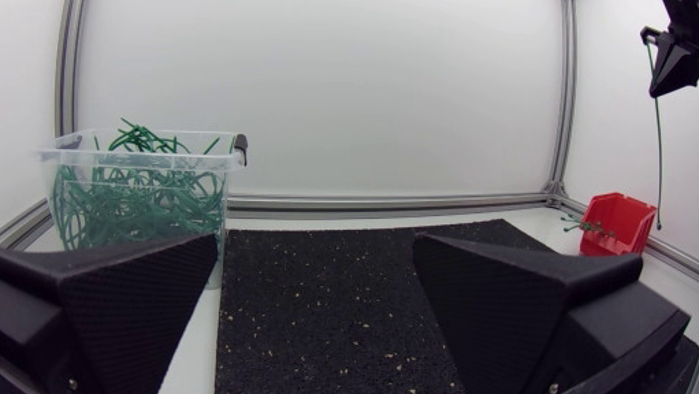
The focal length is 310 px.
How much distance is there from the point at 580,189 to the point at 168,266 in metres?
1.078

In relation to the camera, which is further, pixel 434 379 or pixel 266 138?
pixel 266 138

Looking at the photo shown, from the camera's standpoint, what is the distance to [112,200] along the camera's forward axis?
0.276m

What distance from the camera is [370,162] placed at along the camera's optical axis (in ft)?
2.227

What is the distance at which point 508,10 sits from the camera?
0.664 meters

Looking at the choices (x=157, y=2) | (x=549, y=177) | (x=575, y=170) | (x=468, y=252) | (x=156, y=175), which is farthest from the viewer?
(x=549, y=177)

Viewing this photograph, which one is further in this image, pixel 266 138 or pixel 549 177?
pixel 549 177

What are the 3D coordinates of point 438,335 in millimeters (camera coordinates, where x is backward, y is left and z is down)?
(-311, -100, 155)

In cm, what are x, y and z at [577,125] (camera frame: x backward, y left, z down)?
(-78.8, -75.0, -19.9)

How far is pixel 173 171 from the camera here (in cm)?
27.9

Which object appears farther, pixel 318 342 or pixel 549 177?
pixel 549 177

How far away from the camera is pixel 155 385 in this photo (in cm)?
6.4

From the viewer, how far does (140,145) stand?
383mm

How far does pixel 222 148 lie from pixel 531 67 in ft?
2.789

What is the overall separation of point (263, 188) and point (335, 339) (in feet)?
1.332

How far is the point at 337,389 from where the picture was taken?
0.233 meters

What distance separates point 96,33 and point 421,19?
717 millimetres

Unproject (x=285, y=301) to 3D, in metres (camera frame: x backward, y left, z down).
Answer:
(-0.345, 0.072, 0.124)

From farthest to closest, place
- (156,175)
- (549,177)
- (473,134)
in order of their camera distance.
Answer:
1. (549,177)
2. (473,134)
3. (156,175)

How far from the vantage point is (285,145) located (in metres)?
0.611

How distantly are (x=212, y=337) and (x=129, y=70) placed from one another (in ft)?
1.720

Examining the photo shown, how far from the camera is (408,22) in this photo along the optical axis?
1.969 feet

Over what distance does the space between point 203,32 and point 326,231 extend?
447 millimetres
